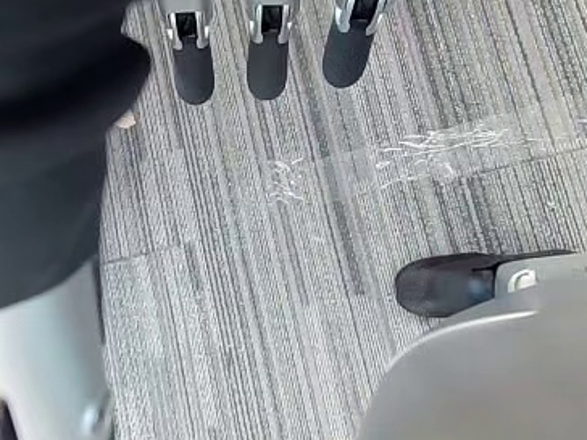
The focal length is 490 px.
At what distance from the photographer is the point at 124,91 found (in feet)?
0.173

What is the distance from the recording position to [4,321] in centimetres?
4.6

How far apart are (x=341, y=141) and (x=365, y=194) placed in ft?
0.241

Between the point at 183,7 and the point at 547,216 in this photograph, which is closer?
the point at 183,7

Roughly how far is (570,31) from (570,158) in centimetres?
14.0

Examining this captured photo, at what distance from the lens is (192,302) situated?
666mm

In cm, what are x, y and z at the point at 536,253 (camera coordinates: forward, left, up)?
(57.4, -25.2, -3.5)

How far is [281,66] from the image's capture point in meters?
0.188

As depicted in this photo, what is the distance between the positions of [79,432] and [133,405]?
68.4cm

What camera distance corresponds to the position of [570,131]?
1.902ft

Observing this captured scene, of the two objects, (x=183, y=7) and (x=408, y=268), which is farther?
(x=408, y=268)

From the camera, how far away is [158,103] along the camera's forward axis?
692 millimetres

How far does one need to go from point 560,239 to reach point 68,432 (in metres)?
0.598

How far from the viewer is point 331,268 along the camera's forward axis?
2.055ft

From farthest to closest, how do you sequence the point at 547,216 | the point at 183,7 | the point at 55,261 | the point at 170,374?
the point at 170,374, the point at 547,216, the point at 183,7, the point at 55,261

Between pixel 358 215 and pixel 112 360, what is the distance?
0.409 metres

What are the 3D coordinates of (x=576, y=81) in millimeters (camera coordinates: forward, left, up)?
(580, -300, 151)

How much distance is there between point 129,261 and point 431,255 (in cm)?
40.5

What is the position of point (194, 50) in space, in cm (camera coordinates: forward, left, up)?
(15.6, 3.3, 5.6)

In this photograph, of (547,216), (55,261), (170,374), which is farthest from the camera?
(170,374)

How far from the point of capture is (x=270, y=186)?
2.124 ft

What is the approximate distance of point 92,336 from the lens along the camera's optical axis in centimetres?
6.0

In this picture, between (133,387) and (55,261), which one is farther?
(133,387)
